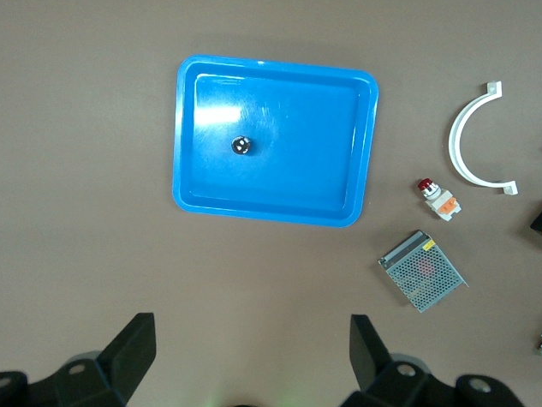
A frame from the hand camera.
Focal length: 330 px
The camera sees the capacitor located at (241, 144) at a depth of 548 millimeters.
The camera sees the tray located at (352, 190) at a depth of 585 millimeters.
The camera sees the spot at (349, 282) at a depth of 637 millimeters.
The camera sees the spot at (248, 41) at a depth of 563 millimeters.
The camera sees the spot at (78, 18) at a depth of 561 millimeters.
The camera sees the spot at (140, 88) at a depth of 580 millimeters.
